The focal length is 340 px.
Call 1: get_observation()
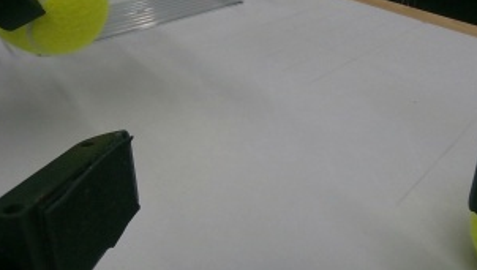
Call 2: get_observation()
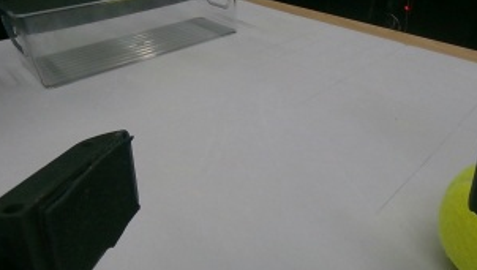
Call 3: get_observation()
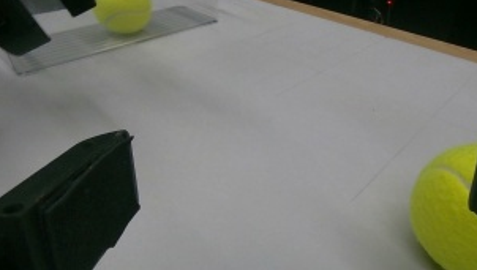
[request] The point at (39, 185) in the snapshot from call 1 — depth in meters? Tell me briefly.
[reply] About 0.065 meters from the camera.
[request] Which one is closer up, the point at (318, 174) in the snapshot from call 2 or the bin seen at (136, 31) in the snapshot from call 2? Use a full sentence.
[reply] I'd say the point at (318, 174) in the snapshot from call 2.
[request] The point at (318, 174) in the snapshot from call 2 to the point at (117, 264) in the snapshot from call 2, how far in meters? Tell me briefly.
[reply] 0.132 meters or so.
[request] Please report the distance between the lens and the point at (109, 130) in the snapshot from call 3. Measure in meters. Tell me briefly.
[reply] Looks like 0.274 meters.
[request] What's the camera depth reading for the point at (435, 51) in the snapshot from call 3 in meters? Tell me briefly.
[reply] 0.387 meters, roughly.
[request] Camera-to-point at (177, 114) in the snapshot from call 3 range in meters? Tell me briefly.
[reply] Close to 0.289 meters.
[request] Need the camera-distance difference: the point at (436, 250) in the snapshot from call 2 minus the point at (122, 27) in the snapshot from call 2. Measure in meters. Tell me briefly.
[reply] Roughly -0.202 meters.
